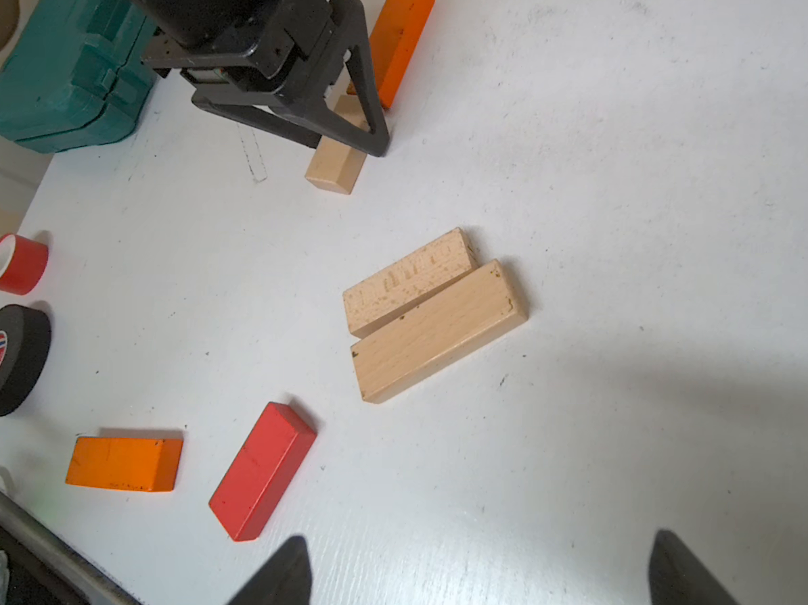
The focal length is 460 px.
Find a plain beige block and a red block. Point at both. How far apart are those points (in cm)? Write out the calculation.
Plain beige block: pixel (473, 313), depth: about 21.9 cm
Red block: pixel (279, 443), depth: about 24.1 cm
Gap in the image plane: about 12.1 cm
Depth gap = 24.1 - 21.9 = 2.2 cm
Straight-line distance = sqrt(gap in the image plane^2 + depth gap^2) = sqrt(12.1^2 + 2.2^2) = 12.3 cm
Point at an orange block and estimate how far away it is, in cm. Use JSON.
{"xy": [112, 462], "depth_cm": 29.2}
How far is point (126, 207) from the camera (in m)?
0.41
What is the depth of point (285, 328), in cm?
28.5
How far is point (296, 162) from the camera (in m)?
0.33
